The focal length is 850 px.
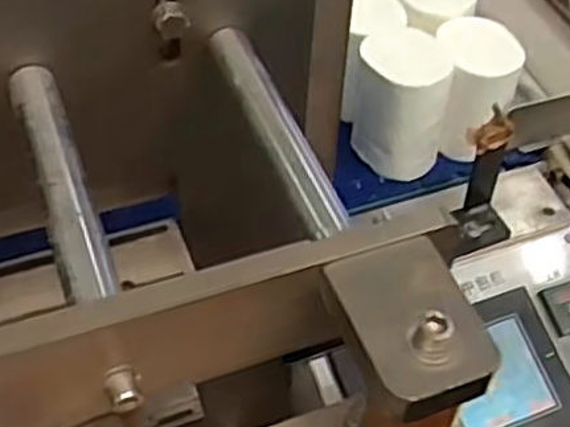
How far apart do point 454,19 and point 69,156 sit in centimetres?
51.8

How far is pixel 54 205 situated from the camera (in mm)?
408

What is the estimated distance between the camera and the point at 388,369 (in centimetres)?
32.0

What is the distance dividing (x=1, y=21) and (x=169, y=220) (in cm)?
19.4

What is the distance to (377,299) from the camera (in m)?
0.342

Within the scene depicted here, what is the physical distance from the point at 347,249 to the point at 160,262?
25.1 cm

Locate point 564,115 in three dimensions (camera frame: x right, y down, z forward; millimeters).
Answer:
(311, -109, 926)

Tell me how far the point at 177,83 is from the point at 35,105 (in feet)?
0.307

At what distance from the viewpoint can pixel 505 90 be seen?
82.9 centimetres

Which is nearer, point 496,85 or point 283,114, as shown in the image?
point 283,114

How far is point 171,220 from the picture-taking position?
2.010 ft

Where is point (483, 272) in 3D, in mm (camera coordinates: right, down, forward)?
(193, 58, 816)

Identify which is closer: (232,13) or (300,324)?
(300,324)

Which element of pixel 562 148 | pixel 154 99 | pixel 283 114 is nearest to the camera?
pixel 283 114

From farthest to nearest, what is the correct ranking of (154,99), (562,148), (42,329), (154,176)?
(562,148)
(154,176)
(154,99)
(42,329)

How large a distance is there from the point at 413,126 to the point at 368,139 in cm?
5.8

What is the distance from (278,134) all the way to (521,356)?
0.427 metres

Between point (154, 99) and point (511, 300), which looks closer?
point (154, 99)

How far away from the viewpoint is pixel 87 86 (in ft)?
1.638

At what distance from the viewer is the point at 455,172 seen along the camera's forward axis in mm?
893

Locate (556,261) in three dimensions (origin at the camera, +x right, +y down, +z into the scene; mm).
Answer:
(261, 46, 806)

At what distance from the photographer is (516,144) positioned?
0.938 m

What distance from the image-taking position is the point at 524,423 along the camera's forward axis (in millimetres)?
746
